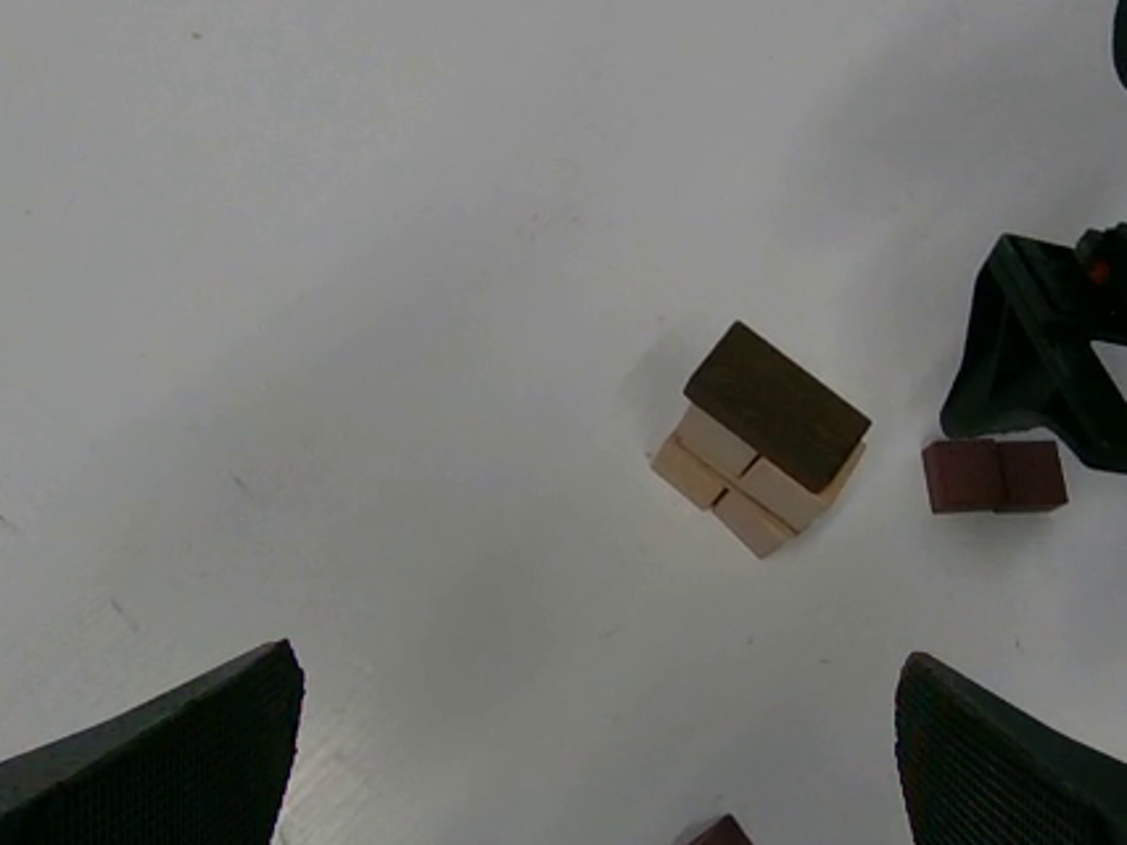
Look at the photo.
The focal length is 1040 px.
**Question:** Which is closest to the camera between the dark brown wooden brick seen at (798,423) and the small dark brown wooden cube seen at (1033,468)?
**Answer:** The dark brown wooden brick

